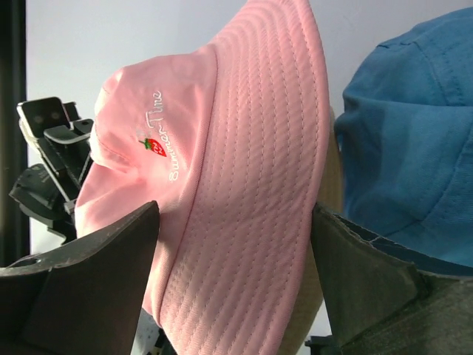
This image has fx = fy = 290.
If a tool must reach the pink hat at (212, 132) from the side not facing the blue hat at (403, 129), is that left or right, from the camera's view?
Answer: Left
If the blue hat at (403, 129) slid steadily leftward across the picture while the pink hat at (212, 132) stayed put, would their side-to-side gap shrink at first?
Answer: Yes
